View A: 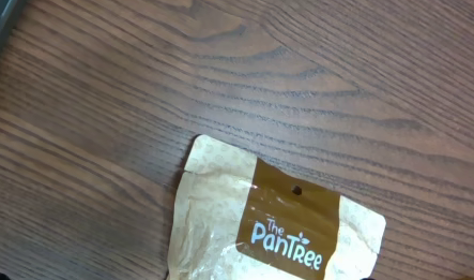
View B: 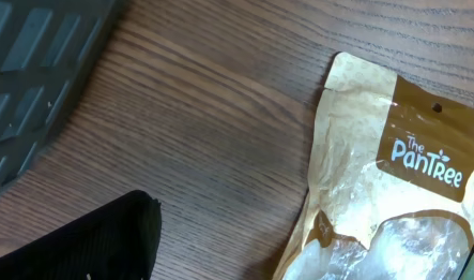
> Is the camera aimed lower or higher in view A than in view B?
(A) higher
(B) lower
A
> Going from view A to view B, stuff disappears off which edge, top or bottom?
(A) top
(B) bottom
A
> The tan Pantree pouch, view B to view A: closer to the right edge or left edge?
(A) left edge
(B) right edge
A
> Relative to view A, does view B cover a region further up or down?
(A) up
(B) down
B
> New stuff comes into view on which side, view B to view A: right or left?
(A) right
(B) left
A
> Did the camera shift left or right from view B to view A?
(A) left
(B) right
B
